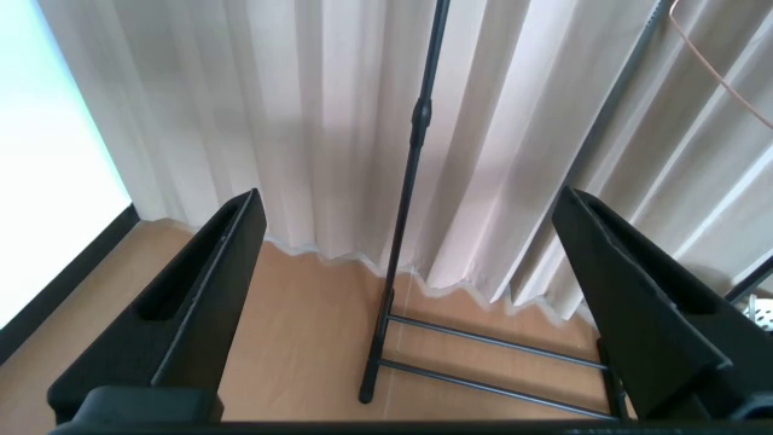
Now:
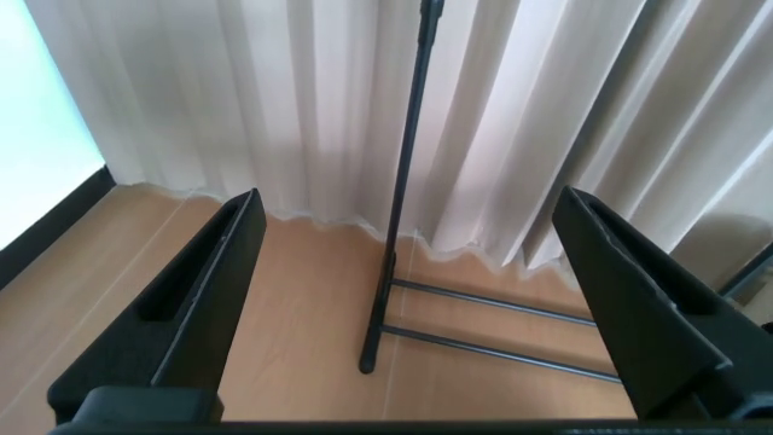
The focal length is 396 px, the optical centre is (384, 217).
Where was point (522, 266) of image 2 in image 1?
[509, 302]
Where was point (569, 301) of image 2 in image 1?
[552, 337]
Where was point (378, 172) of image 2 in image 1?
[378, 219]
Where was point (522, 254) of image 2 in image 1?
[509, 291]
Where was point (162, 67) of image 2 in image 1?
[187, 126]
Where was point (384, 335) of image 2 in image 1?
[381, 368]
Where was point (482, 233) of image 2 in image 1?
[474, 270]
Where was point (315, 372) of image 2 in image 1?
[319, 403]
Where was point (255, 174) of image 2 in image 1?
[267, 216]
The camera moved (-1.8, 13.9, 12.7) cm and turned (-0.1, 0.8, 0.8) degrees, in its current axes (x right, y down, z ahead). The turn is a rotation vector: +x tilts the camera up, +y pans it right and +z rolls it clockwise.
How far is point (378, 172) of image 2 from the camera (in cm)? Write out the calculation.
Match in image 1: (378, 219)
Lens distortion: small
Corrected for the turn = (378, 219) rotated by (0.1, -0.8, -0.8) degrees = (372, 218)
Disparity in y = 218 - 172 = 46 px
Pixels from centre = 218 - 217 = 1 px
Depth = (focal length × move down - pixels from centre × move ahead) / disparity = (396 × 13.9 - 1 × 12.7) / 46 = (5504.4 - 12.7) / 46 = 5491.7 / 46 = 119.4 cm
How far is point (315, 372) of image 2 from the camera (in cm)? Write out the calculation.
Match in image 1: (319, 403)
Lens distortion: small
Corrected for the turn = (319, 403) rotated by (0.1, -0.8, -0.8) degrees = (316, 404)
Disparity in y = 404 - 372 = 32 px
Pixels from centre = 404 - 217 = 187 px
Depth = (focal length × move down - pixels from centre × move ahead) / disparity = (396 × 13.9 - 187 × 12.7) / 32 = (5504.4 - 2374.9) / 32 = 3129.5 / 32 = 97.8 cm
